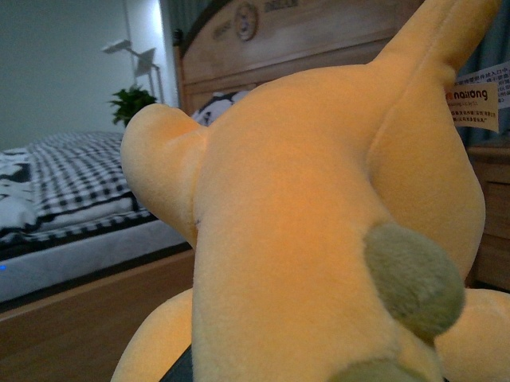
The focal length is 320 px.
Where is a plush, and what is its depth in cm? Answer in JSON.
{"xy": [295, 300], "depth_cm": 6.0}
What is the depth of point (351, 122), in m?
0.100
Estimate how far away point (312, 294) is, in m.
0.060
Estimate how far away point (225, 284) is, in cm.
6.8
